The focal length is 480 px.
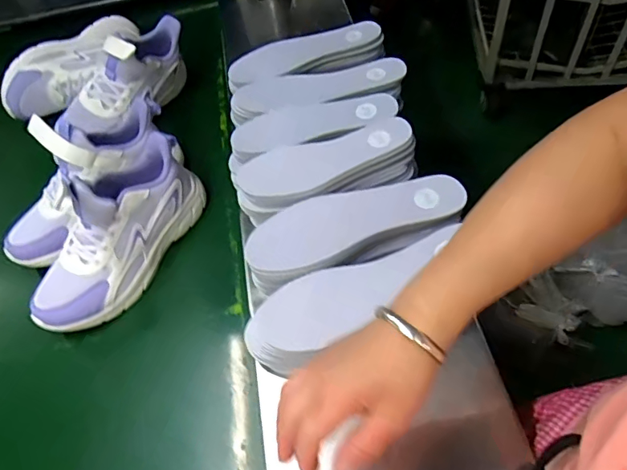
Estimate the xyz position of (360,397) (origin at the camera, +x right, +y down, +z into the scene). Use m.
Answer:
(0.028, 0.096, 0.280)

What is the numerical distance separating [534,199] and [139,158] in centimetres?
50.0

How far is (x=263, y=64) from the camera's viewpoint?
69.9cm

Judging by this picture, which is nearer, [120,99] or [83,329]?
[83,329]

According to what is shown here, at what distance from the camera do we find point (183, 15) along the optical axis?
1.045 m

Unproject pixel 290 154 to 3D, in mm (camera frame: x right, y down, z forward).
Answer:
(-28, -96, 569)

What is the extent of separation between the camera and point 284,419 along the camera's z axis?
319 millimetres

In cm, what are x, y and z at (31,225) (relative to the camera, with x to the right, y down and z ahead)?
(-36.1, -1.2, 60.9)

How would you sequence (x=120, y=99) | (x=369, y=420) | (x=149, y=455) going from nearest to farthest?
(x=369, y=420) < (x=149, y=455) < (x=120, y=99)

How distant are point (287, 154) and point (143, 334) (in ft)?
0.891

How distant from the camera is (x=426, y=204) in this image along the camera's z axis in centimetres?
51.1

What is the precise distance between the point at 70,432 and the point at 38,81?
22.96 inches

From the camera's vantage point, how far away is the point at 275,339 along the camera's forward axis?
47.8cm

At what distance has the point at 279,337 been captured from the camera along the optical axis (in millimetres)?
479

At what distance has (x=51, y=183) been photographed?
626 millimetres

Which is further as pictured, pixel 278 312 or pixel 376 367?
pixel 278 312

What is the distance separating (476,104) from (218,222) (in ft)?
4.737

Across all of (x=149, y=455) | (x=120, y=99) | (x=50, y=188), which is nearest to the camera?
(x=149, y=455)

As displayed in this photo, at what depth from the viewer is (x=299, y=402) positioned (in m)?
0.303

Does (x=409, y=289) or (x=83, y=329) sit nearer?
(x=409, y=289)

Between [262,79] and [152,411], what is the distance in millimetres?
454

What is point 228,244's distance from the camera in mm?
630

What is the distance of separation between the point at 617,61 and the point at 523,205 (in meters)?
1.616
